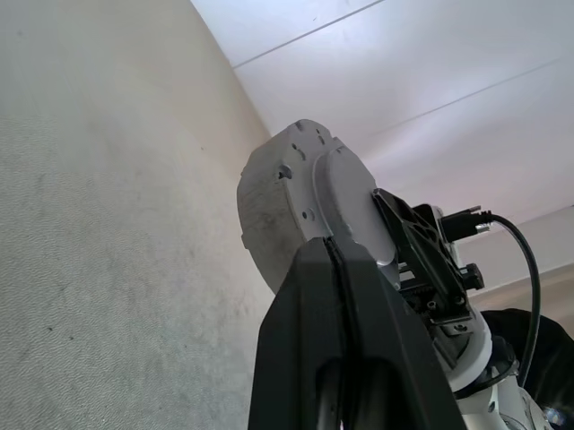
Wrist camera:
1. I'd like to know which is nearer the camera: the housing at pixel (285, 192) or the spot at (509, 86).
housing at pixel (285, 192)
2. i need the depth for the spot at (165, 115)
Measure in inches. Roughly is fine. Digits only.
12
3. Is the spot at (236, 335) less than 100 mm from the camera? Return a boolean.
false
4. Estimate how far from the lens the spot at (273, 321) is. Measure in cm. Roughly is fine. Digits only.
7
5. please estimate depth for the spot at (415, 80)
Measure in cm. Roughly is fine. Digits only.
70
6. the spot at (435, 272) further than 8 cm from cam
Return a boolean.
true
